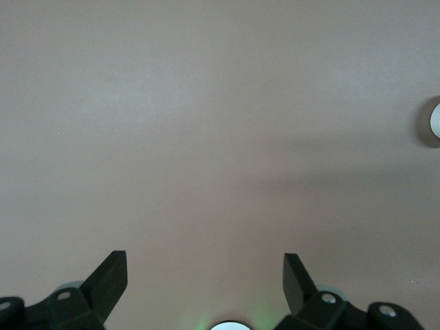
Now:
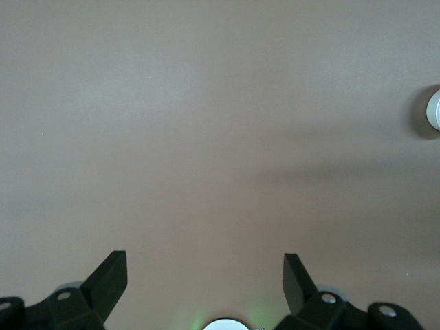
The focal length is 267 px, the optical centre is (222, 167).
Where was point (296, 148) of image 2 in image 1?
[305, 153]
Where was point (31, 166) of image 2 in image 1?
[45, 164]
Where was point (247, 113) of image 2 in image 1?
[259, 118]
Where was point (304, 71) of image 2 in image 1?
[315, 80]
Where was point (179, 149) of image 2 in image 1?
[192, 151]
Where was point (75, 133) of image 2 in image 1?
[91, 133]
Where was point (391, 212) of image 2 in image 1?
[396, 219]
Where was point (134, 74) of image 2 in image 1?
[151, 78]
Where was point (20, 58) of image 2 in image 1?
[41, 59]
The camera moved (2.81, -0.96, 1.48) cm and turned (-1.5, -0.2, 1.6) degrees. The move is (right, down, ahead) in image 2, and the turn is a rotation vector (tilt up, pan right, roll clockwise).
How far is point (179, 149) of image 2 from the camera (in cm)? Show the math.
In image 1: (192, 151)
Lens distortion: small
Without the rotation = (192, 151) rotated by (1.5, 0.2, -1.6) degrees = (192, 145)
Parallax in x = 192 - 179 = 13 px
Pixels from centre = 192 - 222 = -30 px
Depth = (focal length · move right - pixels from centre · move ahead) / parallax = (267 · 2.81 - (-30) · 1.48) / 13 = (750.27 - (-44.4)) / 13 = 794.67 / 13 = 61.1 cm
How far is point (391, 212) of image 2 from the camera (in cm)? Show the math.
In image 1: (396, 219)
Lens distortion: small
Without the rotation = (396, 219) rotated by (1.5, 0.2, -1.6) degrees = (398, 207)
Parallax in x = 398 - 391 = 7 px, too small to triangulate
Depth by eye ≈ 64.0 cm
